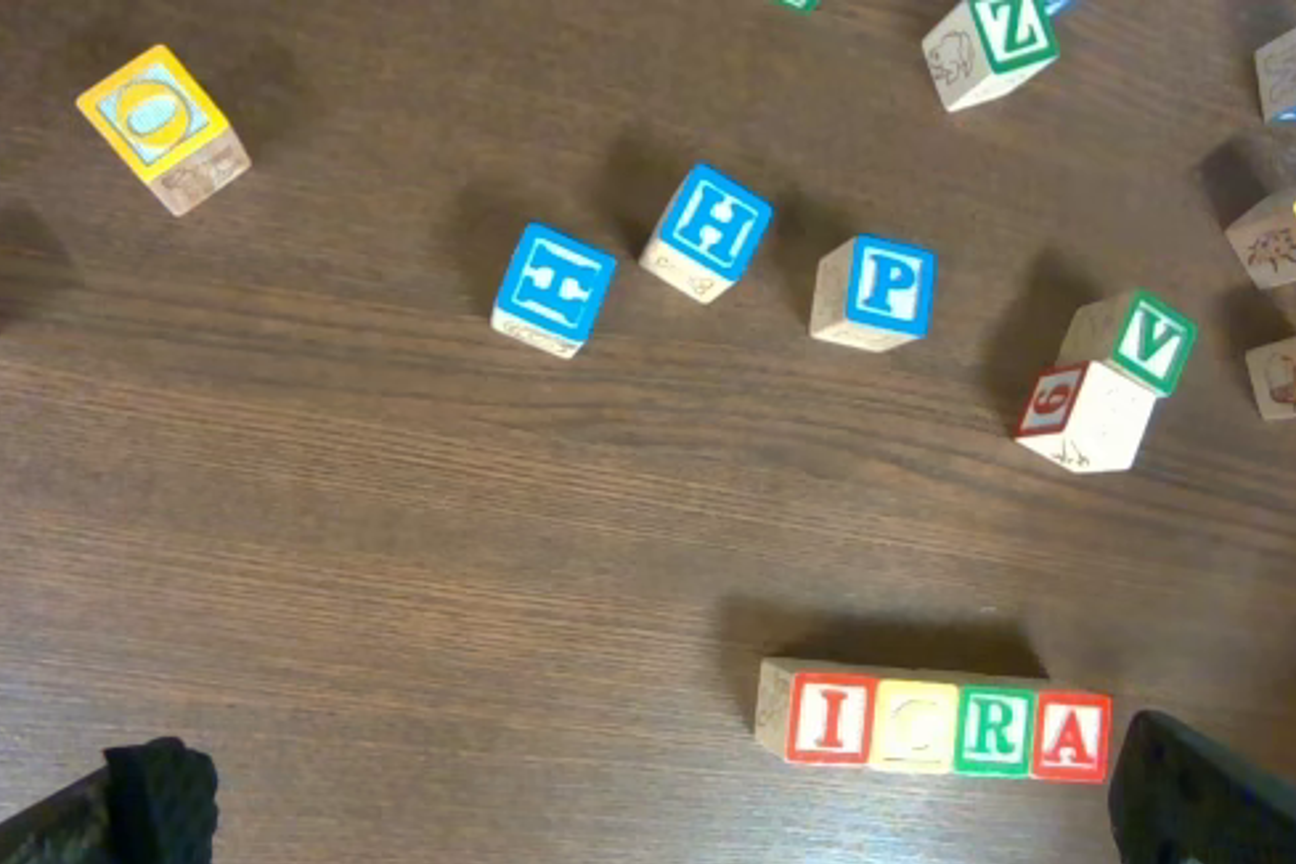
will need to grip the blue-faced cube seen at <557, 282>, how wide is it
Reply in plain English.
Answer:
3 centimetres or so.
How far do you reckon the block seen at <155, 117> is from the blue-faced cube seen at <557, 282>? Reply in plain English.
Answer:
Estimated: 12 centimetres.
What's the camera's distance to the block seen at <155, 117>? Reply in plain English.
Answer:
The camera is 25 centimetres from the block seen at <155, 117>.
